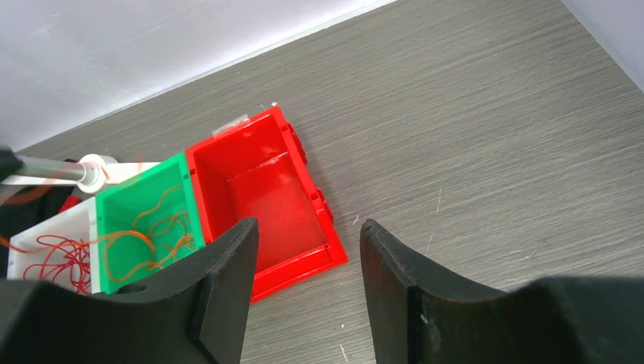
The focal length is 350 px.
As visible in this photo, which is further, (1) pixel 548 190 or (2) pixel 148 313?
(1) pixel 548 190

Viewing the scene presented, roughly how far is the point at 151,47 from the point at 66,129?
0.237m

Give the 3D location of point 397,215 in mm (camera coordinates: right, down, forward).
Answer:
(82, 37, 379)

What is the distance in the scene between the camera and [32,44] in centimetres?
46.2

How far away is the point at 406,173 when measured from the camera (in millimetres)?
397

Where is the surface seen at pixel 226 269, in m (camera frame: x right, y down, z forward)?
(-0.026, 0.024, 0.093)

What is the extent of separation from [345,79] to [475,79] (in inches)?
6.46

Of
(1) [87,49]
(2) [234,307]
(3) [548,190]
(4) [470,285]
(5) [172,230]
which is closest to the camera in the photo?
(4) [470,285]

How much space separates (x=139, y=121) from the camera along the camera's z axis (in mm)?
544

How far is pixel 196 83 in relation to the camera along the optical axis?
54.6 centimetres

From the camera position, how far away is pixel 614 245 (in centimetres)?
31.8

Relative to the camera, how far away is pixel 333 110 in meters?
0.458

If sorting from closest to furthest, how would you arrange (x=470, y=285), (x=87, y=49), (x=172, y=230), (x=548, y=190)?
(x=470, y=285), (x=548, y=190), (x=172, y=230), (x=87, y=49)

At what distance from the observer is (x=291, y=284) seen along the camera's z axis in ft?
1.143

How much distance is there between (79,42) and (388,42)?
43.6cm

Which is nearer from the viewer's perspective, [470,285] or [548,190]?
[470,285]

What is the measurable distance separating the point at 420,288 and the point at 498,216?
323 millimetres

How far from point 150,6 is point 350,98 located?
0.979 ft

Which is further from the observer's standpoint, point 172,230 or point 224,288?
point 172,230

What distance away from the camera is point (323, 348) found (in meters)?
0.342

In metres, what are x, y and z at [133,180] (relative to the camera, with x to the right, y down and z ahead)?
(-0.218, -0.001, 0.391)

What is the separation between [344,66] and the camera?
19.10 inches

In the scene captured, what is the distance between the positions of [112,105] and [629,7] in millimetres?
718
